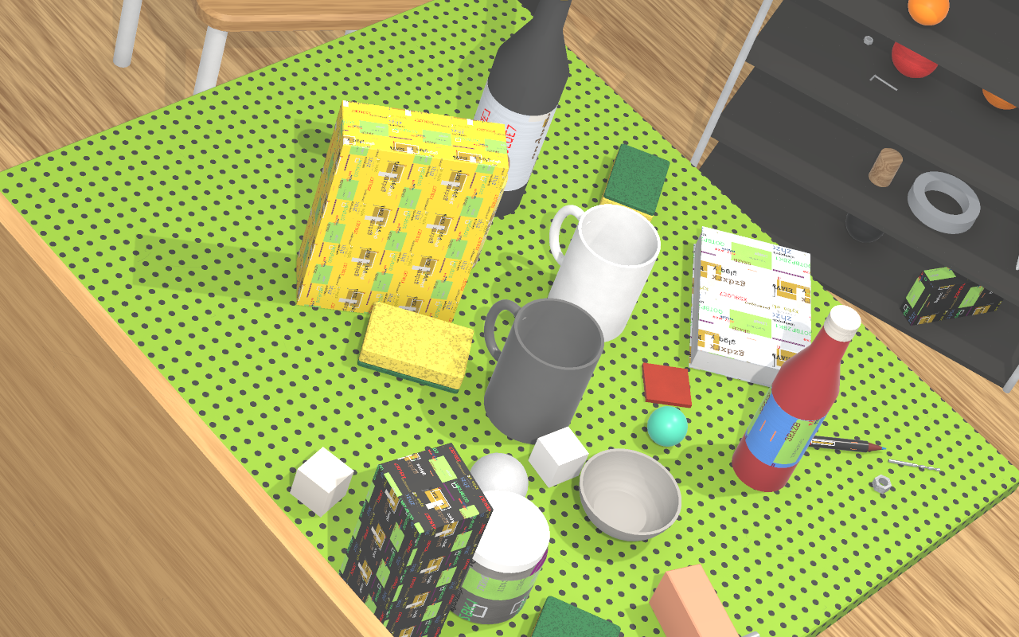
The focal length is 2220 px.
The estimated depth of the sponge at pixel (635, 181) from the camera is 2.39 m.
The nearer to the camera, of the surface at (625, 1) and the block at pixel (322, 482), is the block at pixel (322, 482).
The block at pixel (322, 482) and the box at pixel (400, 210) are 0.27 m apart.
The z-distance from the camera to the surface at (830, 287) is 3.62 m.
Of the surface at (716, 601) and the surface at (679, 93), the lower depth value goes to the surface at (716, 601).
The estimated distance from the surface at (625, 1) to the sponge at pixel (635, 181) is 1.65 m.
